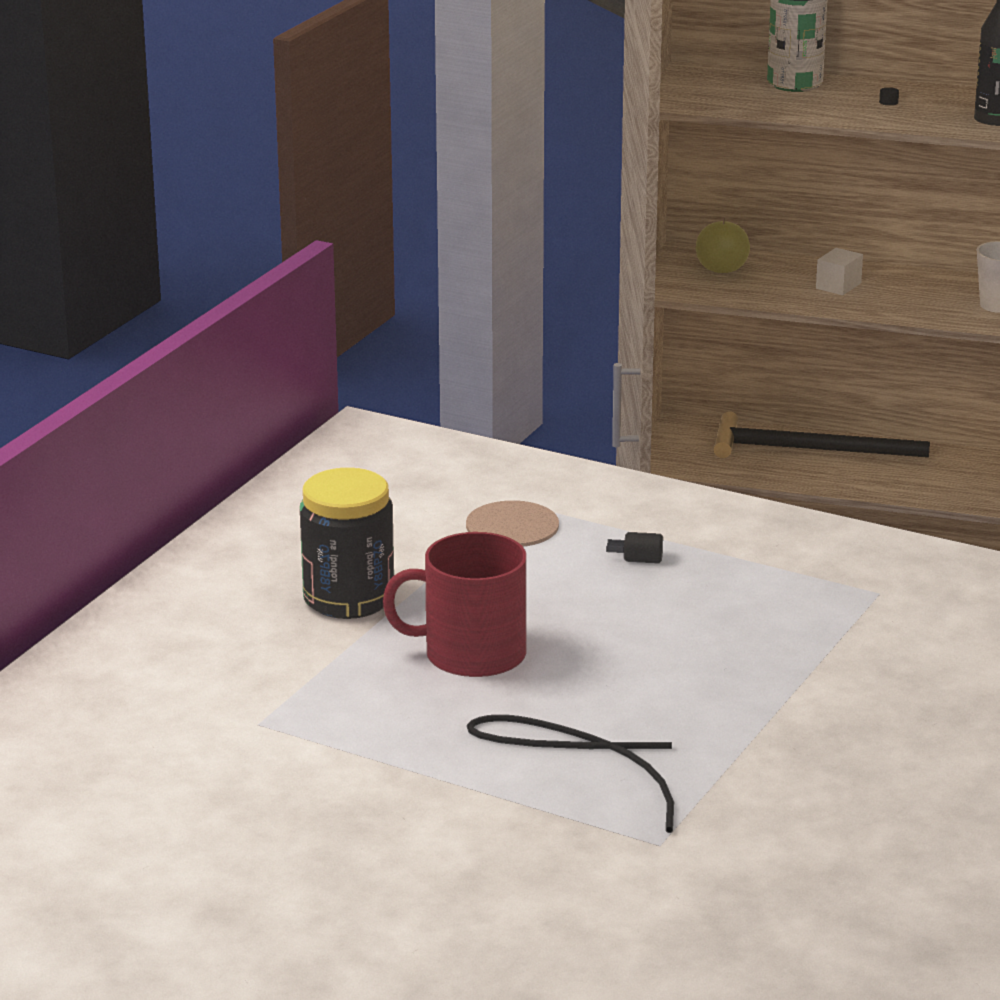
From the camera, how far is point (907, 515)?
14.211 ft

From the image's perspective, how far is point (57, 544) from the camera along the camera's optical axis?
8.146 ft

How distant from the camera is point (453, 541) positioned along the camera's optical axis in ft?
7.973

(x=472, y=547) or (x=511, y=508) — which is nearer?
(x=472, y=547)

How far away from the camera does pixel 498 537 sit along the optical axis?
7.968 feet

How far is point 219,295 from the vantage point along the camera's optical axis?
553.2 centimetres

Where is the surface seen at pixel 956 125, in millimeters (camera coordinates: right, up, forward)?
(631, 517, 3852)

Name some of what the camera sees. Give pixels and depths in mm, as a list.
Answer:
- jar (346, 542): 2450 mm
- coaster (515, 521): 2649 mm

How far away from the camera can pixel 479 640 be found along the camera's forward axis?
2384mm

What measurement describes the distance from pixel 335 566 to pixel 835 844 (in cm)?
54.0

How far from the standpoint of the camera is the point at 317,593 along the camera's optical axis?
248.4 cm

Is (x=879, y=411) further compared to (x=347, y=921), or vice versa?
(x=879, y=411)

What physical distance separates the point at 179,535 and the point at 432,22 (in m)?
4.645

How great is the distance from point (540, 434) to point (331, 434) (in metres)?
2.154

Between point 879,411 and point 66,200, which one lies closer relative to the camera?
point 879,411

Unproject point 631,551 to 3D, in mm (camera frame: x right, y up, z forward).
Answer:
(121, -47, 2573)

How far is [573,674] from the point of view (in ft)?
7.889

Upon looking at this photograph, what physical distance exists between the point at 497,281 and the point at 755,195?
67.0 centimetres
